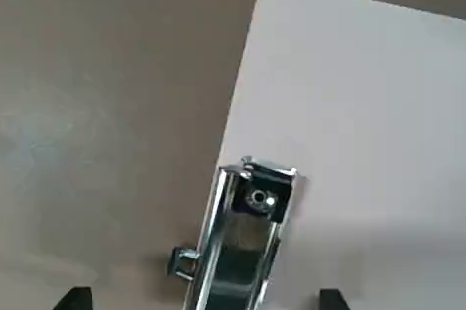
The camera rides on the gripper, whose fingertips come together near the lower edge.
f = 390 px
Operator: Horizontal and vertical move so the jaws point at the clip (cm)?
Robot: Right 0.8 cm, then up 1.3 cm
